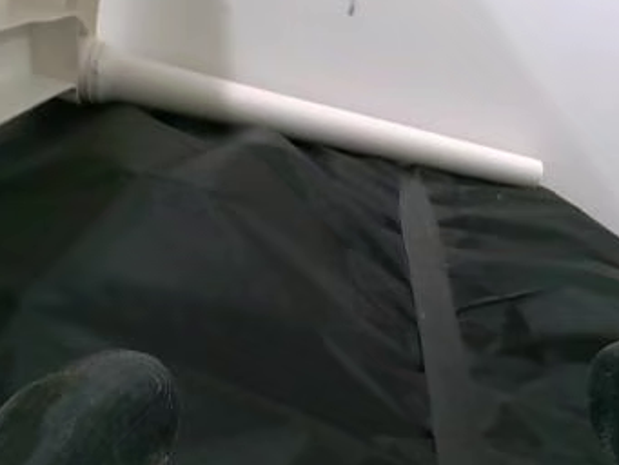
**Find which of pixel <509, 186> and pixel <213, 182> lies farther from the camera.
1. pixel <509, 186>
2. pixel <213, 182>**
1. pixel <509, 186>

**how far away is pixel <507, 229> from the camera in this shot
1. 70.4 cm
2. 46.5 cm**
2. 46.5 cm

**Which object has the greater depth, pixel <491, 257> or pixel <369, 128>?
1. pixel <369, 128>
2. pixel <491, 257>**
1. pixel <369, 128>

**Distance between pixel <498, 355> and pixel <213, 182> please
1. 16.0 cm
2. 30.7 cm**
1. 16.0 cm

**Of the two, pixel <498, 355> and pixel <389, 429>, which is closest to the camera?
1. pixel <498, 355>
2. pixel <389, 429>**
2. pixel <389, 429>

